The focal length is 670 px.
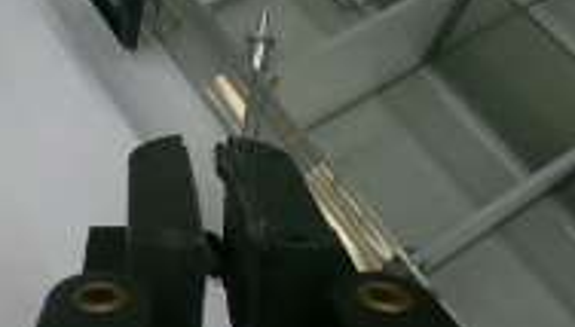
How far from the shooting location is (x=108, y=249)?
0.082 metres

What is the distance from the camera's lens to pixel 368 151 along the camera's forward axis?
0.629ft

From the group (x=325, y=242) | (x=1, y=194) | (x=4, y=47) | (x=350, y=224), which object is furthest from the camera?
(x=4, y=47)

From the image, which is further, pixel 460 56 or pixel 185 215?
pixel 460 56

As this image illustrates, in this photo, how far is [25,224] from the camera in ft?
0.546

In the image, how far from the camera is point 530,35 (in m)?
0.169

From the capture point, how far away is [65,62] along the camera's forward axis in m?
0.190

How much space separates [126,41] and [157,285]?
0.125 m

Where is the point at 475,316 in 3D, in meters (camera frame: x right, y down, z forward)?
(0.044, 0.037, 0.176)

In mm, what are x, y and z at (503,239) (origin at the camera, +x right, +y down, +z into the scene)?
(54, 20, 186)

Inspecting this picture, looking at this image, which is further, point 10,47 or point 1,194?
point 10,47

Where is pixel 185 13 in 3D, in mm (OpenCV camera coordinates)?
(-26, -37, 164)

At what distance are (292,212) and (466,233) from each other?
0.239 feet

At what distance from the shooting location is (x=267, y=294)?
7.5cm

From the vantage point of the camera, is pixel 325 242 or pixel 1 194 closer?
pixel 325 242

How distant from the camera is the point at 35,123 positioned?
17.9 centimetres

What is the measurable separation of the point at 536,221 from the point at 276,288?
0.132 metres

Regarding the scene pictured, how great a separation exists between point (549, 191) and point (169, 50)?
0.108 metres

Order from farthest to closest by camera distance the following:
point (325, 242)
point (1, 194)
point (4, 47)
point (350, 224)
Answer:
1. point (4, 47)
2. point (1, 194)
3. point (350, 224)
4. point (325, 242)

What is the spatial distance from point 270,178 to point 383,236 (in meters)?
0.051

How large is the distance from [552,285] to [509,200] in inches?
1.95

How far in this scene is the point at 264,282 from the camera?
0.074 m

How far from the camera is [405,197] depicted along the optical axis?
0.616 feet
